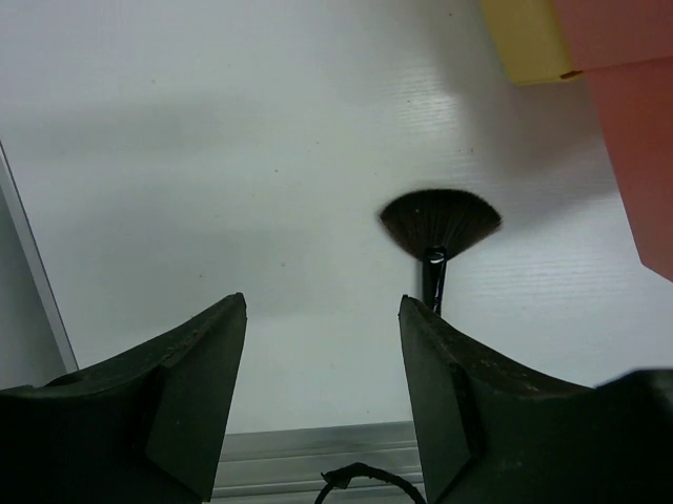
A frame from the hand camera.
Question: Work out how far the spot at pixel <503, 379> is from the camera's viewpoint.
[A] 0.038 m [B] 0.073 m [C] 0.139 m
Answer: [B] 0.073 m

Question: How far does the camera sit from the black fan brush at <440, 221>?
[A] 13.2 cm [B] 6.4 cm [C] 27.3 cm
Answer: [C] 27.3 cm

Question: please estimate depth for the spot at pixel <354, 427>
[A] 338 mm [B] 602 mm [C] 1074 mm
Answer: [A] 338 mm

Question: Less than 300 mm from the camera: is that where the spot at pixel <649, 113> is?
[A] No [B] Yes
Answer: [B] Yes

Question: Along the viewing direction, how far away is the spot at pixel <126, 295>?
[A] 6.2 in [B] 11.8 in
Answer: [B] 11.8 in

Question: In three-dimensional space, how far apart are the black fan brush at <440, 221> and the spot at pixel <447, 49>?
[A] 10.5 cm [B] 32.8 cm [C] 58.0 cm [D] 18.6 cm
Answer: [A] 10.5 cm

